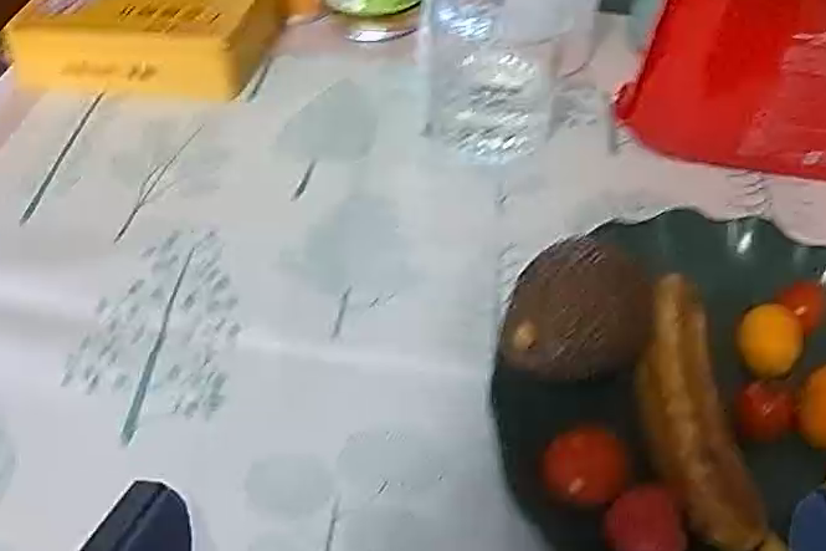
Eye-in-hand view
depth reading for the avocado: 0.301 meters
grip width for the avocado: 0.061 meters
